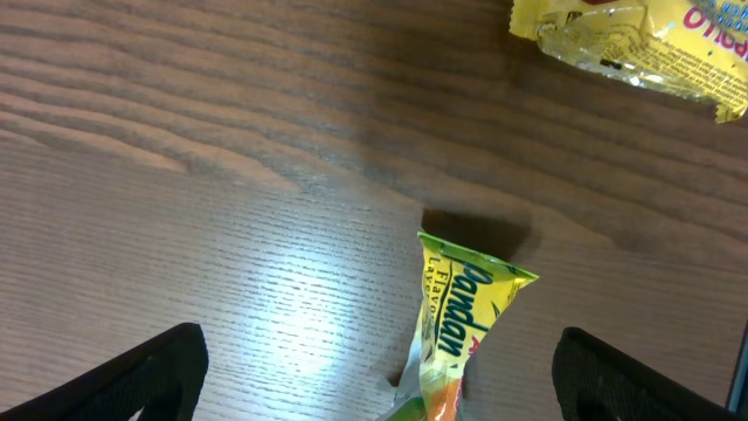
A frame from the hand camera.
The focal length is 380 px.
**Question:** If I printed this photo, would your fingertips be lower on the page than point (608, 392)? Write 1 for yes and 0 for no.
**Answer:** 0

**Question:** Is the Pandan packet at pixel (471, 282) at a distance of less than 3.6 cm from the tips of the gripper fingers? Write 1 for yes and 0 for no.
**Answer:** 0

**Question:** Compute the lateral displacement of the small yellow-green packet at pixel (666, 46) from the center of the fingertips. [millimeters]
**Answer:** right: 117 mm

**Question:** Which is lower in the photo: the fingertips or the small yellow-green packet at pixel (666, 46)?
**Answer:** the fingertips

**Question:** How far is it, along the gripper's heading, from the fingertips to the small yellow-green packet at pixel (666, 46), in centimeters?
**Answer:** roughly 9.4 cm

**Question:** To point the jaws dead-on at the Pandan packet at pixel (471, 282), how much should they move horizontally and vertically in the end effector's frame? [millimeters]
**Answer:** right: 43 mm; down: 30 mm

